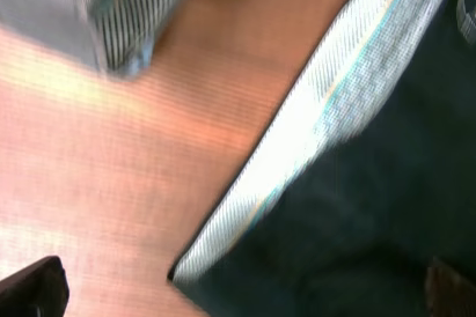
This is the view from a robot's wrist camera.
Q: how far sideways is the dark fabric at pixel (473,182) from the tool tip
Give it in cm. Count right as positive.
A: 13.2
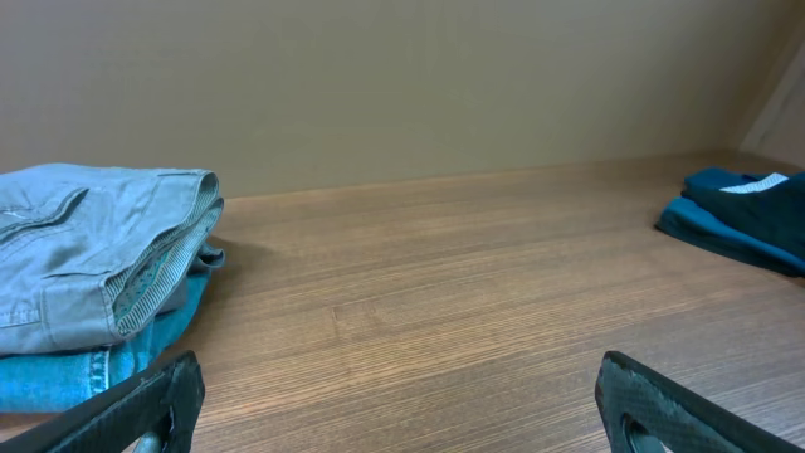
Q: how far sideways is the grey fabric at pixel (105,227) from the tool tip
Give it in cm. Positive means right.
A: -25.4
